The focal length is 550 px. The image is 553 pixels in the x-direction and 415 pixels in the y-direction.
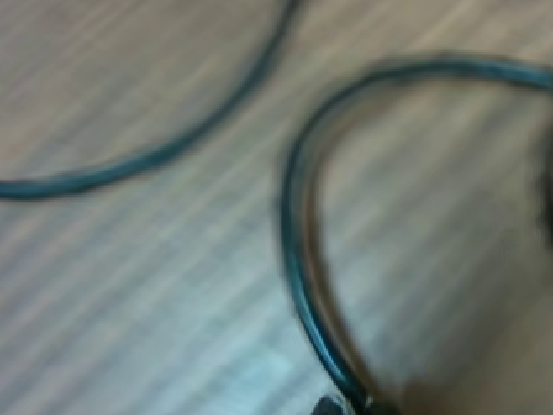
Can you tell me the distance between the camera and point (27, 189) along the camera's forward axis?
142mm

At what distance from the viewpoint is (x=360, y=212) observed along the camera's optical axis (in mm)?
124

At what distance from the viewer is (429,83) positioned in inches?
5.06

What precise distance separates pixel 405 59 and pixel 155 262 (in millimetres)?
76

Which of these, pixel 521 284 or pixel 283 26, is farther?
pixel 283 26

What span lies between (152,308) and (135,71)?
0.060 metres

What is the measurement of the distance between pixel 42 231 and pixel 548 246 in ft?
0.384

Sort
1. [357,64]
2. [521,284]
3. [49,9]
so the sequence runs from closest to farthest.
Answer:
[521,284]
[357,64]
[49,9]

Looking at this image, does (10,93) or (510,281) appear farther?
(10,93)

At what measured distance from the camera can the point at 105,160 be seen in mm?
140

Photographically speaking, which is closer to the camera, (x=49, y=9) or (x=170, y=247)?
(x=170, y=247)

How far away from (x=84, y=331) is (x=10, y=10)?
8.8cm

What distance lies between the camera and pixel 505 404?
10.7cm

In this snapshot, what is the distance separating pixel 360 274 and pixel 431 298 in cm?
1.6

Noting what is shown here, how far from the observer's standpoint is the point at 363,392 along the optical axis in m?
0.113

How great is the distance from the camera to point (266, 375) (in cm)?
11.9

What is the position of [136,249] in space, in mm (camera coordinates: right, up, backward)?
(-31, -10, -132)

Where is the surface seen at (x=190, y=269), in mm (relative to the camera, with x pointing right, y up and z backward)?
(-19, -14, -128)

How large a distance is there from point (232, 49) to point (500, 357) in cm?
9.7

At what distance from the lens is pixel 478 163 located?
12.1 centimetres

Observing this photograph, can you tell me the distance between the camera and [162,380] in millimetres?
123

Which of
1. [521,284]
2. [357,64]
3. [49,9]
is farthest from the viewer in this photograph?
[49,9]

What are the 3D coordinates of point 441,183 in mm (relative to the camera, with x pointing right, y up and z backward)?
(38, 5, -122)
